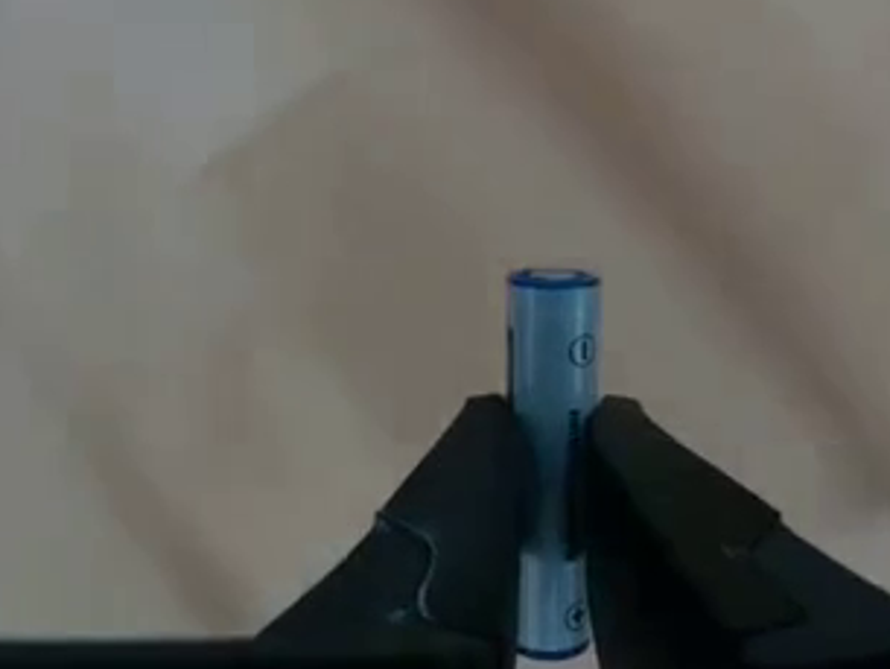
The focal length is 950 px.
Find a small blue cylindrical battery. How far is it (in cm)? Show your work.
Location: (550, 363)
Edges: (554, 270), (554, 658)
Apparent size = 658 - 270 = 388 px
Real size ≈ 4.2 cm
Distance = focal length * real size / apparent size = 950 * 4.2 / 388 = 10.3 cm
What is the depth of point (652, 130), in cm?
20.2
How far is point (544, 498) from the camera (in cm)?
9.9
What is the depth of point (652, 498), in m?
0.08
